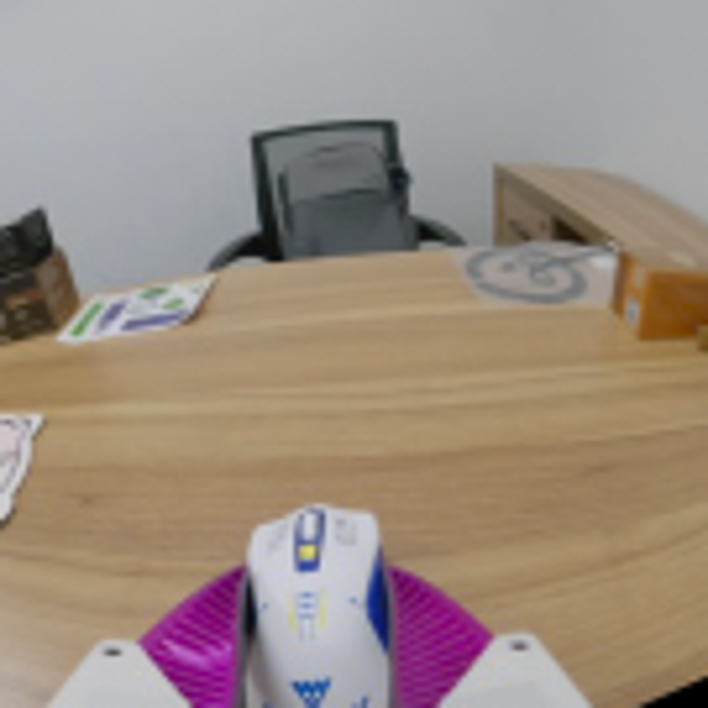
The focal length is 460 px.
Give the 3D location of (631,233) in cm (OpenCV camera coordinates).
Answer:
(51.2, -22.8, 70.3)

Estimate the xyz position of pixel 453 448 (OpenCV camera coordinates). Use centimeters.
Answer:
(6.9, 6.3, 30.7)

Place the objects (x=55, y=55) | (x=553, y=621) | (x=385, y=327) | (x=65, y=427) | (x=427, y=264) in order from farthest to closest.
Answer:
(x=55, y=55) → (x=427, y=264) → (x=385, y=327) → (x=65, y=427) → (x=553, y=621)

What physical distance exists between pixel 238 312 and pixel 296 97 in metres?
1.249

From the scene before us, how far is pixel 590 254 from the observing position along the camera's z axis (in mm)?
589

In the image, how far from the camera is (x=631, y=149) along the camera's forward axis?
1.470m

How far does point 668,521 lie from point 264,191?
1229mm

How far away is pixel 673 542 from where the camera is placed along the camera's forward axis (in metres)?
0.213

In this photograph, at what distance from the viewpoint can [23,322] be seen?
0.523m

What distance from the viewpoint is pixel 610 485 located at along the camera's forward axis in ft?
0.858

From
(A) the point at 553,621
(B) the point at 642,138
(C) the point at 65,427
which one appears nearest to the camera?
(A) the point at 553,621

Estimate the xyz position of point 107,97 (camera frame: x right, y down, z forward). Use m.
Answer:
(-0.887, -1.003, 1.343)

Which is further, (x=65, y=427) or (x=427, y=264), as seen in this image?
(x=427, y=264)

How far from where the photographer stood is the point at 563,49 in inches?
50.92

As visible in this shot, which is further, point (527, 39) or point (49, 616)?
point (527, 39)

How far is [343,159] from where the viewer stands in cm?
113.7

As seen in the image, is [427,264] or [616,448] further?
[427,264]

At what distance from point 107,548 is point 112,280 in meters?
1.774

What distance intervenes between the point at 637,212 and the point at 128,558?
1.084 m

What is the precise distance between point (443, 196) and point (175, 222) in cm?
101.8

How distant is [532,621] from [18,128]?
214.5cm

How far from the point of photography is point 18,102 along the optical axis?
1.268m

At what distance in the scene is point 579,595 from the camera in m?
0.199
